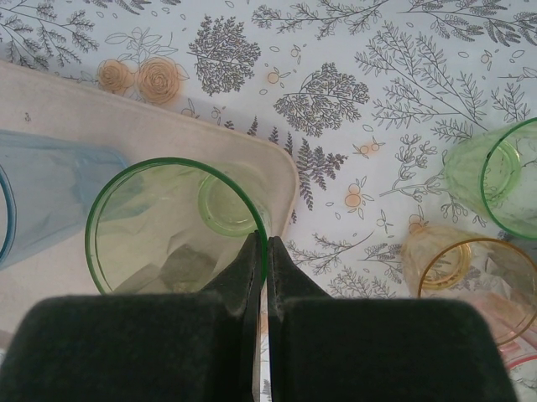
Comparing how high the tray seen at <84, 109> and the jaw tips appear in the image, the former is higher.
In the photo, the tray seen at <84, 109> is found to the left of the gripper.
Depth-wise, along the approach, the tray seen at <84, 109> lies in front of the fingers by 16.5cm.
